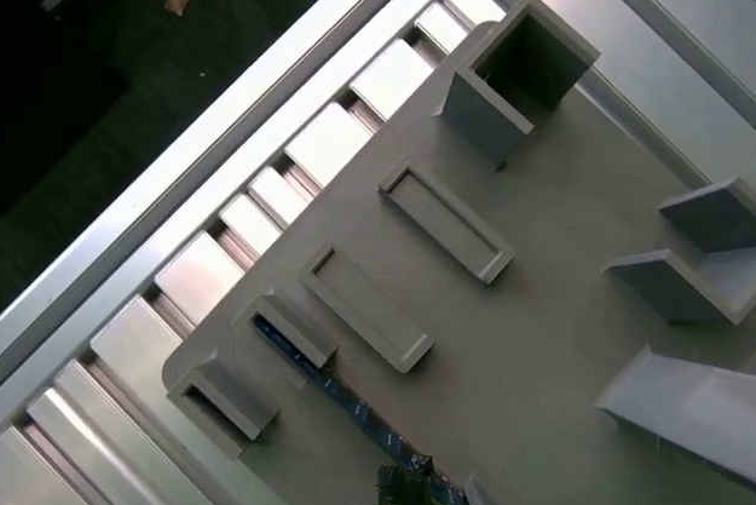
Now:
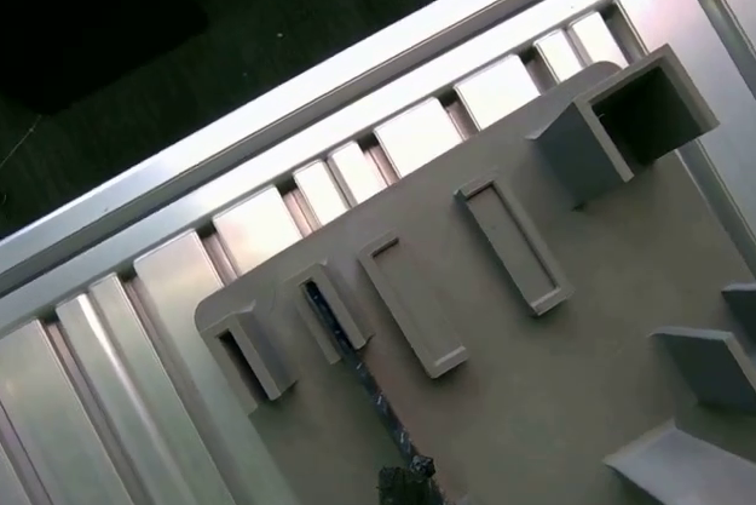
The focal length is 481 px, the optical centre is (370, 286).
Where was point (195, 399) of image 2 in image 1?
[186, 457]
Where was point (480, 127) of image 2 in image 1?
[386, 118]
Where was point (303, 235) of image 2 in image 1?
[245, 271]
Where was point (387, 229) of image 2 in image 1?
[321, 242]
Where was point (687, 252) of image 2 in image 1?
[616, 182]
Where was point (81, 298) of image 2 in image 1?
[49, 393]
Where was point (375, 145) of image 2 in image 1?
[292, 165]
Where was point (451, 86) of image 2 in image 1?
[348, 86]
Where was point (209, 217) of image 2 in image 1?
[152, 278]
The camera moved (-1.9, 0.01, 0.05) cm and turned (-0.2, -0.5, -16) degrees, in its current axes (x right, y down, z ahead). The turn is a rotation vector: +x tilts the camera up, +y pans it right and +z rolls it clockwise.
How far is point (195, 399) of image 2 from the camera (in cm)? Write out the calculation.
Match in image 1: (186, 457)
Lens distortion: small
Without the rotation = (186, 457) rotated by (0.2, 0.5, 16) degrees = (151, 398)
Disparity in x = 151 - 195 = -44 px
Pixels from centre = 151 - 370 = -219 px
Depth = (focal length · move right - pixels from centre · move ahead) / disparity = (481 · (-1.9) - (-219) · 0.05) / (-44) = (-913.9 - (-10.95)) / (-44) = -902.95 / (-44) = 20.5 cm
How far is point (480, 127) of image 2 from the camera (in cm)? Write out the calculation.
Match in image 1: (386, 118)
Lens distortion: small
Without the rotation = (386, 118) rotated by (0.2, 0.5, 16) degrees = (436, 128)
Disparity in x = 436 - 480 = -44 px
Pixels from centre = 436 - 370 = 66 px
Depth = (focal length · move right - pixels from centre · move ahead) / disparity = (481 · (-1.9) - 66 · 0.05) / (-44) = (-913.9 - 3.3) / (-44) = -917.2 / (-44) = 20.8 cm
